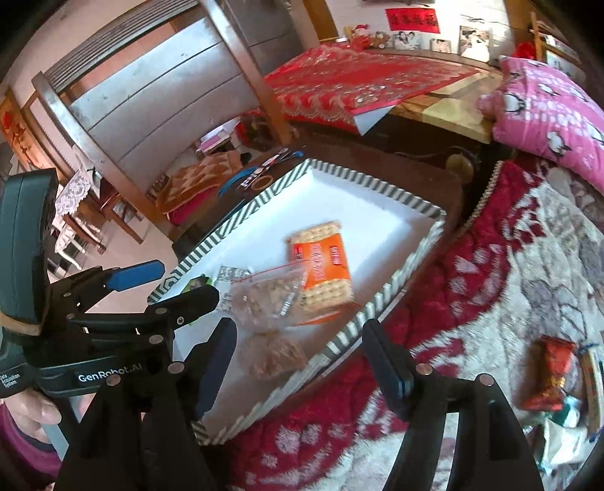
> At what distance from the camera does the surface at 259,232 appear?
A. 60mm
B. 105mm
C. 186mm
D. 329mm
D.
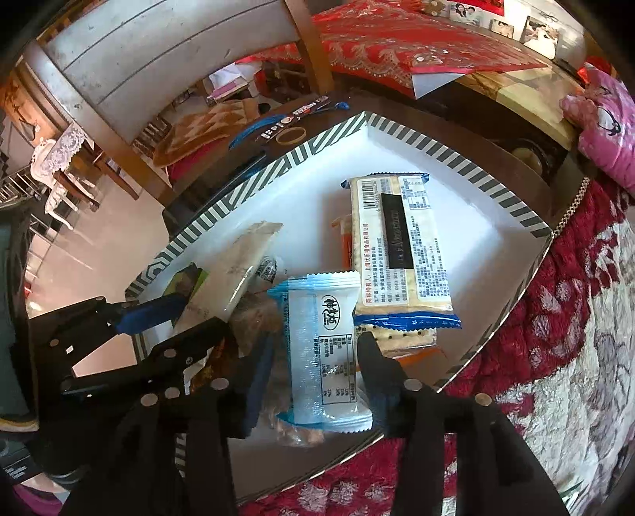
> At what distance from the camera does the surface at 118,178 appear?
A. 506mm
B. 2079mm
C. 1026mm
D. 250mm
C.
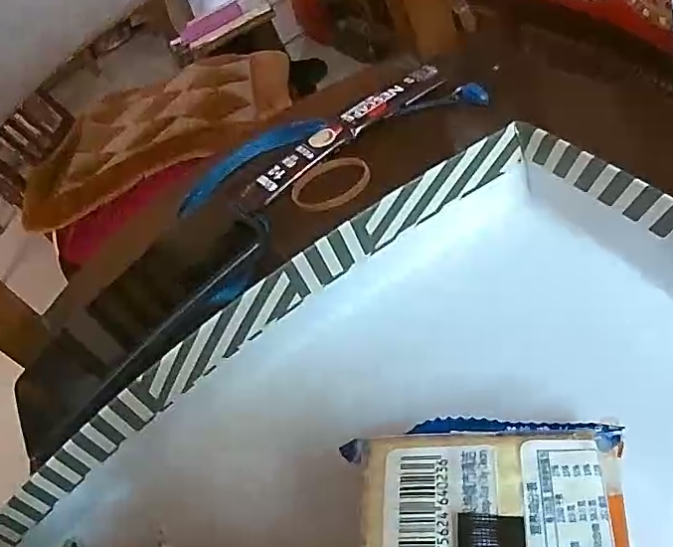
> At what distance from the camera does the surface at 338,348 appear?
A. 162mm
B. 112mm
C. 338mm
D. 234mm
D.
